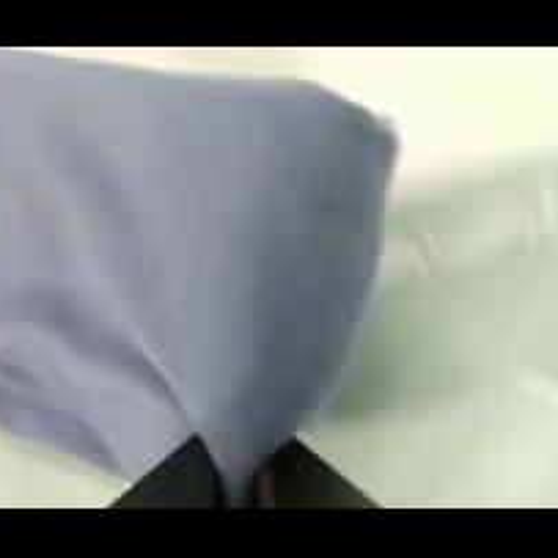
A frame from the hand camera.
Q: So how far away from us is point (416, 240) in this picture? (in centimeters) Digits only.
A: 20.4
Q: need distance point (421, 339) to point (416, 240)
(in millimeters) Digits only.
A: 34
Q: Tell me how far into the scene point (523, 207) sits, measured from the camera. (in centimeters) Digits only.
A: 18.4
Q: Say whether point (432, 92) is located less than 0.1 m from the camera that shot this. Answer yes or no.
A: No
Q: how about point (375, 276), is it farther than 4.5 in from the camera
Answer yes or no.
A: Yes
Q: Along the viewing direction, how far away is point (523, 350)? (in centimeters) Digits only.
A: 19.6
